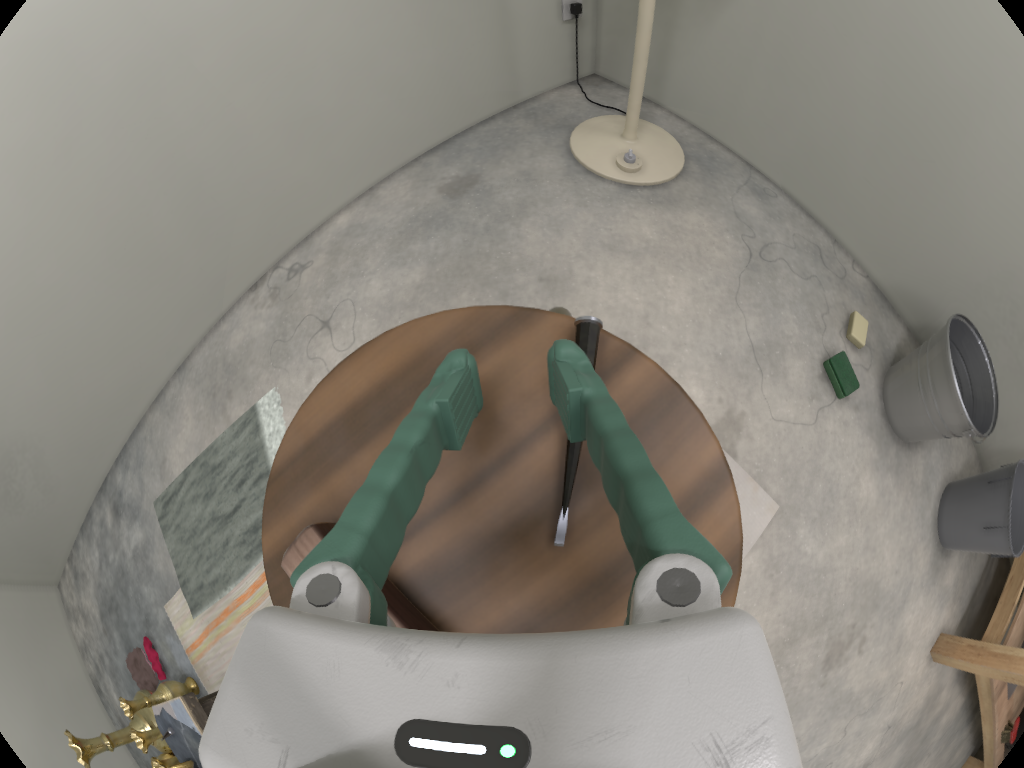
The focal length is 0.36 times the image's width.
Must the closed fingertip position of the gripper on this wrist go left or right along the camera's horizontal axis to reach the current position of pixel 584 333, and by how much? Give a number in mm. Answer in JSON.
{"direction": "right", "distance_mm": 41}

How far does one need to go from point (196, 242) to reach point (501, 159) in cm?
82.8

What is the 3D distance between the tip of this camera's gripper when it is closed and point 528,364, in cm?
5.3

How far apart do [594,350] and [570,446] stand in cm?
5.7

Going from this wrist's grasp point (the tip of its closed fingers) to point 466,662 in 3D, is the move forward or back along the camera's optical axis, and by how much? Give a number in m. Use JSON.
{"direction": "back", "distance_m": 0.131}

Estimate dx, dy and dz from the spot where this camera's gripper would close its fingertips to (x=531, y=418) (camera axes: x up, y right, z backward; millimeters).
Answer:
(-24, 10, -41)

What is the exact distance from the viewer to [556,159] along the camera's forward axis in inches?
34.20

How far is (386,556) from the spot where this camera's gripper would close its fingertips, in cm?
10.4

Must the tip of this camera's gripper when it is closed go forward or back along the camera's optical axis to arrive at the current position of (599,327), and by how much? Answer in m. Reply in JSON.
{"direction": "forward", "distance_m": 0.043}

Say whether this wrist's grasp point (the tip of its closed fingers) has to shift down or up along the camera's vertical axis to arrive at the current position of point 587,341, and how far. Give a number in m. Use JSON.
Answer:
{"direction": "up", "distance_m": 0.021}

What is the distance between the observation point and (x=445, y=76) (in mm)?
748

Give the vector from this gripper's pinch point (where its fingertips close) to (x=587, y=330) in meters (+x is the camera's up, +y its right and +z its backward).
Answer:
(0.028, 0.043, -0.038)

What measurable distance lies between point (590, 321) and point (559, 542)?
0.128m

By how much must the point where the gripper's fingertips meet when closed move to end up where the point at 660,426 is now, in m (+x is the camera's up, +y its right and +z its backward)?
(-0.029, 0.087, -0.032)

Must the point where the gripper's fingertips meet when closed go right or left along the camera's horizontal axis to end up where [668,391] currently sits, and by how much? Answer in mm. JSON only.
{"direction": "right", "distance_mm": 95}

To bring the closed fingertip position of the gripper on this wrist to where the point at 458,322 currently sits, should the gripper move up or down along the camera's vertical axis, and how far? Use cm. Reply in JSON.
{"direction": "up", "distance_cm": 3.7}

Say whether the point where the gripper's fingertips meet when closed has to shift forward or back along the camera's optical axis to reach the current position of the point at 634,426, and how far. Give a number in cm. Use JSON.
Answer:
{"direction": "forward", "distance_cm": 3.4}

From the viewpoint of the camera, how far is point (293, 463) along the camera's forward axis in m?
0.225

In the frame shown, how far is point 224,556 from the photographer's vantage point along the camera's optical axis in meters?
0.643

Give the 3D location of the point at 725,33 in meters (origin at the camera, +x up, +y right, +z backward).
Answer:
(0.908, 0.553, -0.541)
